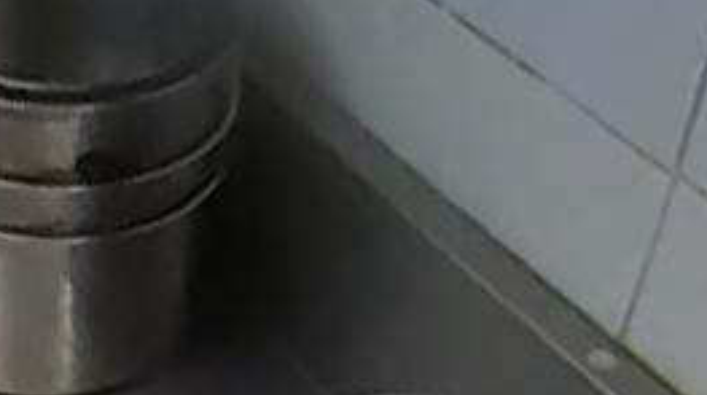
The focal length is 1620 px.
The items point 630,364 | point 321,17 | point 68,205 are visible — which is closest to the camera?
point 630,364

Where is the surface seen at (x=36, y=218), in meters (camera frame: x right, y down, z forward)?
(-0.165, 0.011, 0.836)

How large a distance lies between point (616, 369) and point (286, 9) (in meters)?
0.306

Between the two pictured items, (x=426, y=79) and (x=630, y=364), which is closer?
(x=630, y=364)

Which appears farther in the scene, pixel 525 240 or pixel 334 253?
pixel 525 240

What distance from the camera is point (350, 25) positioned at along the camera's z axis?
0.959 meters

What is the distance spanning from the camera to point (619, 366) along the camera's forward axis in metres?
0.753

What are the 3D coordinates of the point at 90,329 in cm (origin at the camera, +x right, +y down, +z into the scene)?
(-14.5, 7.3, 88.6)

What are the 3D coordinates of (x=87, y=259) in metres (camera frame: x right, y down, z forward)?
(-0.141, 0.033, 0.852)

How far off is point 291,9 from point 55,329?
0.751 ft

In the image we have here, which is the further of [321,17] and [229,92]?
[321,17]

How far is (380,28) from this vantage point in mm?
972

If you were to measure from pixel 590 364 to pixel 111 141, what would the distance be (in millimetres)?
256

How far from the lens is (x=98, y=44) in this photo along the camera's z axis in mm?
905

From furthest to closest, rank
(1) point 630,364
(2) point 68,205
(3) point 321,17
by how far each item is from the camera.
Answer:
(3) point 321,17 > (2) point 68,205 > (1) point 630,364

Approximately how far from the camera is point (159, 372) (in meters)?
0.917

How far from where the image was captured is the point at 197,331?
0.916 metres

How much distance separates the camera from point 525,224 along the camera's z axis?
103.0 centimetres

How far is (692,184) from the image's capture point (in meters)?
0.725

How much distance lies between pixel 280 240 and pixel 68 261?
12.0 centimetres

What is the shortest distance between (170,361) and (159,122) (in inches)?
6.66

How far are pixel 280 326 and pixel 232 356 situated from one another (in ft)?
0.106

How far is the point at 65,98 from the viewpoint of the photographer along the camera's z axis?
2.615ft
